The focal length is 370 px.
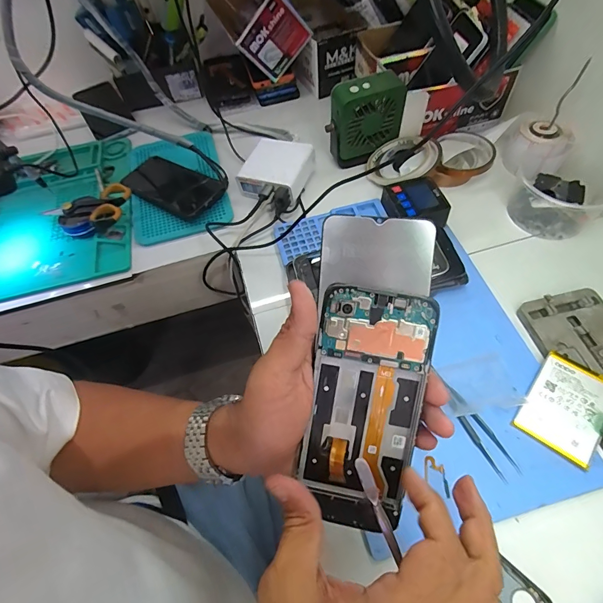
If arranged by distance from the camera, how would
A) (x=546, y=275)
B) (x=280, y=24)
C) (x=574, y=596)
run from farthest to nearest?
(x=280, y=24) → (x=546, y=275) → (x=574, y=596)

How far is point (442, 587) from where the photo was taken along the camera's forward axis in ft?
0.571

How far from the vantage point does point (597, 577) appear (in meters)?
0.286

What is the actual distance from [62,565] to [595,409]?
1.405ft

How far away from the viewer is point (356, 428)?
243 millimetres

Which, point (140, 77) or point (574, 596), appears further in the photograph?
point (140, 77)

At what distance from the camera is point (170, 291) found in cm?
52.9

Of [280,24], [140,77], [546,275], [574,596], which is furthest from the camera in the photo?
[140,77]

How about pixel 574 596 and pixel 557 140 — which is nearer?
pixel 574 596

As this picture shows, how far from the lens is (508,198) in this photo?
50.1 cm

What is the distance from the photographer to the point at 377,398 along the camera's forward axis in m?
0.239

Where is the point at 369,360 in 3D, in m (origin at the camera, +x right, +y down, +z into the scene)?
(0.043, 0.038, 0.235)

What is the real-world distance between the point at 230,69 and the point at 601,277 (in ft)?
2.360

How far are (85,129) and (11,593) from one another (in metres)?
0.734

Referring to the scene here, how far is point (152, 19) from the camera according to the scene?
2.117 ft

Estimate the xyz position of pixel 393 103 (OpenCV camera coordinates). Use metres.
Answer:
(0.127, -0.271, 0.502)

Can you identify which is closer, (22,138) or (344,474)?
(344,474)

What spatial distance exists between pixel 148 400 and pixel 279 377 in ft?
0.539

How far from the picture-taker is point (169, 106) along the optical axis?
2.102ft

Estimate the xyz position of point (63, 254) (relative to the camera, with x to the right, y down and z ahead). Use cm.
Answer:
(-32.9, -6.5, 50.7)

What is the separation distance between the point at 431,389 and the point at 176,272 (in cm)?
37.8

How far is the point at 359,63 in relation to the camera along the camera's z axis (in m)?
0.624

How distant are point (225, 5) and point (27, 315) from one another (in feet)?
2.052
